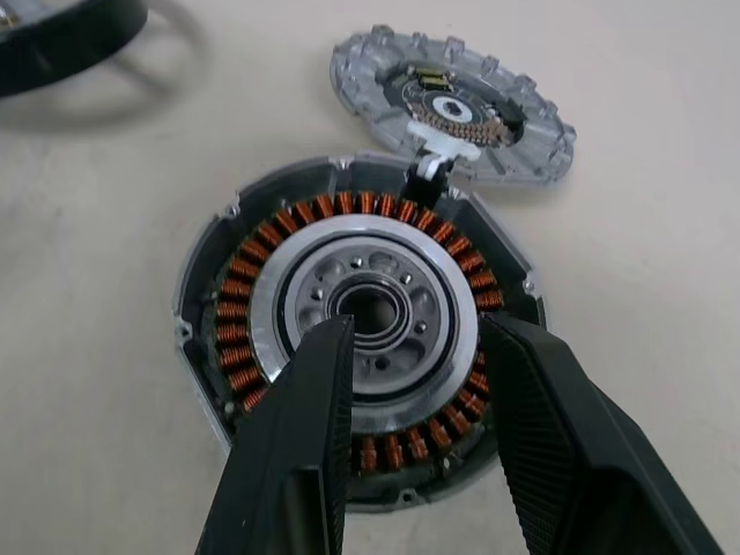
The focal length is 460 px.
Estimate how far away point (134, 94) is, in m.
0.163
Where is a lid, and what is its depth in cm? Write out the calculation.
Location: (437, 97)
Edges: (332, 59), (572, 151)
Apparent size = √((572 - 332)² + (151 - 59)²) = 257 px
True size ≈ 9.3 cm
Distance = focal length · true size / apparent size = 460 · 9.3 / 257 = 16.6 cm
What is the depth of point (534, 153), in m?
0.160
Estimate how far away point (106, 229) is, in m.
0.140
